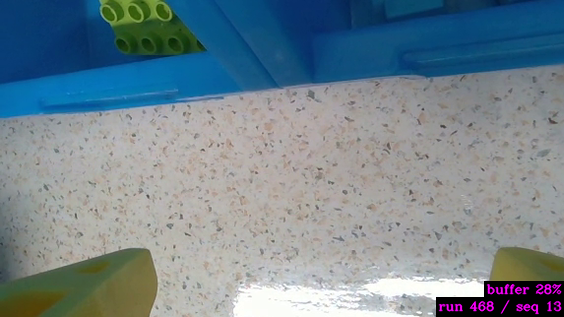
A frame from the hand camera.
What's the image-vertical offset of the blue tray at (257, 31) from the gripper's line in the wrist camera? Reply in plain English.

50 mm up in the wrist view.

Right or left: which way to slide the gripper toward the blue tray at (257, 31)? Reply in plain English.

Confirmed: left.

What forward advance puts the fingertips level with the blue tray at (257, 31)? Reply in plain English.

Approx. 31 mm.

